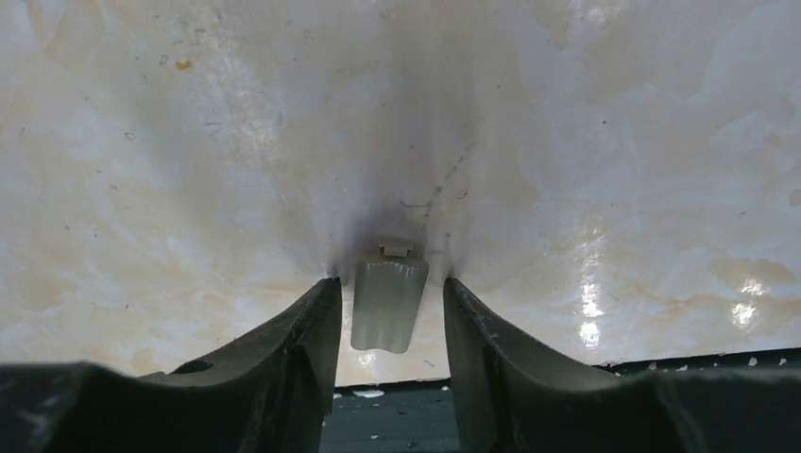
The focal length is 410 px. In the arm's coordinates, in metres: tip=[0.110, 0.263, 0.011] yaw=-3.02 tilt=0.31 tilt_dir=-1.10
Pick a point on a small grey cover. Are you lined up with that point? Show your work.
Small grey cover: at (385, 311)
Spot straight below the gripper: (389, 285)
Gap right in the picture ~ -0.001 m
Gap up in the picture ~ -0.008 m
Picture right, in the arm's axes = (cos(yaw), sin(yaw)) = (cos(-3.02), sin(-3.02)) = (-0.993, -0.121)
Picture up, in the arm's axes = (-sin(yaw), cos(yaw)) = (0.121, -0.993)
Move = gap right * picture right + gap up * picture up = -0.001 * (-0.993, -0.121) + (-0.008) * (0.121, -0.993) = (0.000, 0.008) m
New position = tip + move = (0.110, 0.263) + (0.000, 0.008) = (0.110, 0.271) m
Length of the move = sqrt(0.000**2 + 0.008**2) = 0.008 m
Lined up (within 0.02 m)? 0.008 < 0.02, so yes
